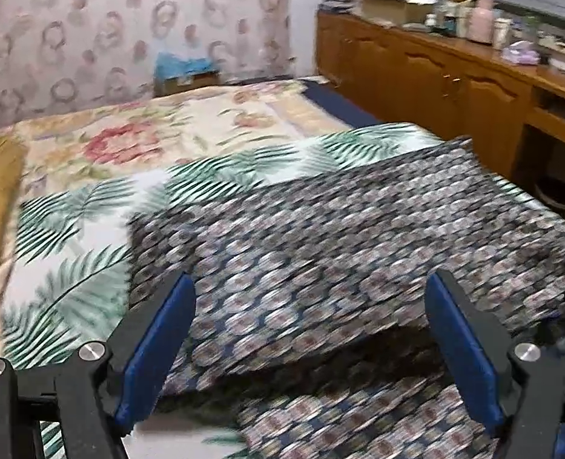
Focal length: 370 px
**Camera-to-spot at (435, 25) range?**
1.58 m

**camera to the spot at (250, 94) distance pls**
1.39 m

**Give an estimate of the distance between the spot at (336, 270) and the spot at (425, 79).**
1.53 m

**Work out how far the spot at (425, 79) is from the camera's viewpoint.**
1.50 m

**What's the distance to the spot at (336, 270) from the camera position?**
0.28 m

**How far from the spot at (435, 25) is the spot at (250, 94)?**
1.04 m

